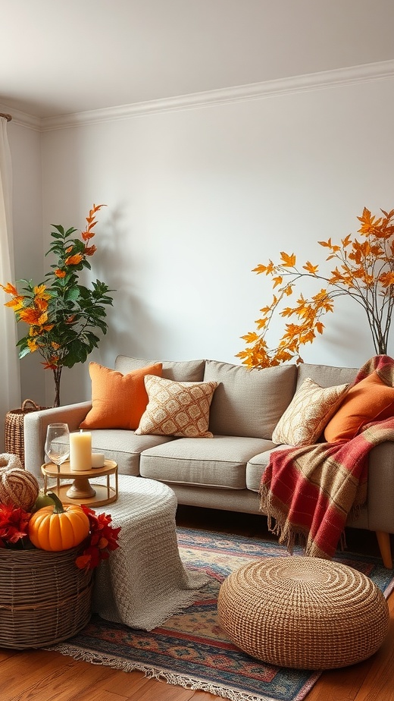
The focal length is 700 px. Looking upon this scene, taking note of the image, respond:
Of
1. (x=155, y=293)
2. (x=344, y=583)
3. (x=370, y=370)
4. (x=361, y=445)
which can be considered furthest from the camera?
(x=155, y=293)

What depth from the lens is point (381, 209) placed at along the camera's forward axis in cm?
439

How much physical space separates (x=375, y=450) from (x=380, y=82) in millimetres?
2414

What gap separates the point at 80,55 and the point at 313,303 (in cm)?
206

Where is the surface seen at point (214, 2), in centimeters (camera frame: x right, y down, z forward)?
(9, -168, 339)

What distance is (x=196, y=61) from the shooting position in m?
4.24

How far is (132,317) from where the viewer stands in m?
5.29

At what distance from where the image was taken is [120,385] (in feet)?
14.4

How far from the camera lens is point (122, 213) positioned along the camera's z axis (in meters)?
5.28

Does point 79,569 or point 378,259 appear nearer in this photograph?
point 79,569

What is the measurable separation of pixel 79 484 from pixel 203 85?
302 centimetres

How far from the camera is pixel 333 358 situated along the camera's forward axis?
15.0ft

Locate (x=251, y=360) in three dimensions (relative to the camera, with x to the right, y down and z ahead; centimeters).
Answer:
(33, 6, 435)

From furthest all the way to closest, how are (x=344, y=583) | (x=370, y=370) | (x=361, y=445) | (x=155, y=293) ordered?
(x=155, y=293) > (x=370, y=370) > (x=361, y=445) > (x=344, y=583)

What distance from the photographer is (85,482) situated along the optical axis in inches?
112

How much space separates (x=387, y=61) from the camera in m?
4.25

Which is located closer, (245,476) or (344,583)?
(344,583)

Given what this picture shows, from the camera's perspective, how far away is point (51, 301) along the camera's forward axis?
5.04 m

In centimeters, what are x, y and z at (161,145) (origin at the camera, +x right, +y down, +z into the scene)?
(-26, -149, 509)

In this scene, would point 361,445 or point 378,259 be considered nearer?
point 361,445

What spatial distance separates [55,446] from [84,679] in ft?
2.75

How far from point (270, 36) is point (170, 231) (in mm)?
1624

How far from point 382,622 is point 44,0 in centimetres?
307
